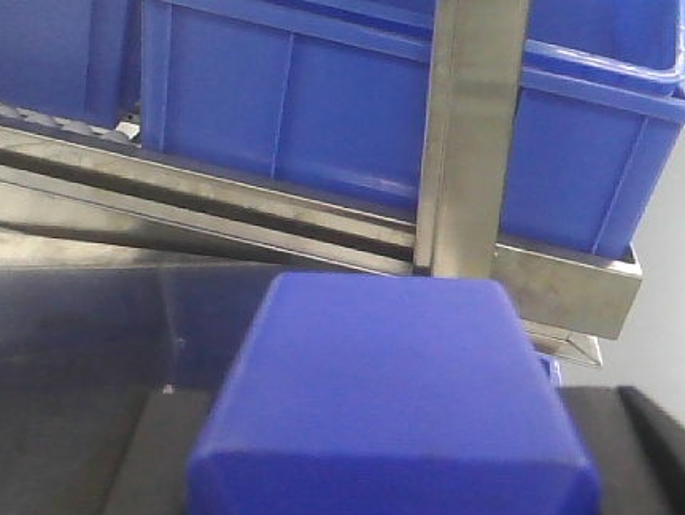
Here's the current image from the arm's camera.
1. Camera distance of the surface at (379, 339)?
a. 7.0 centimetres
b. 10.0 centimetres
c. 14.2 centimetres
b.
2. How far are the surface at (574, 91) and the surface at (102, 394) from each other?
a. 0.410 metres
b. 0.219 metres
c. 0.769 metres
a.
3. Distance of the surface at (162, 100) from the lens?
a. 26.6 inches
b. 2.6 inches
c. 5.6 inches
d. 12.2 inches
a.
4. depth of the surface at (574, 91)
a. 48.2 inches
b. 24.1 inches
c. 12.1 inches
b.
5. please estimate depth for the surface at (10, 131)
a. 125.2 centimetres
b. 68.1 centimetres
b.
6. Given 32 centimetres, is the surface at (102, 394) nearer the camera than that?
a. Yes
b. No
b.
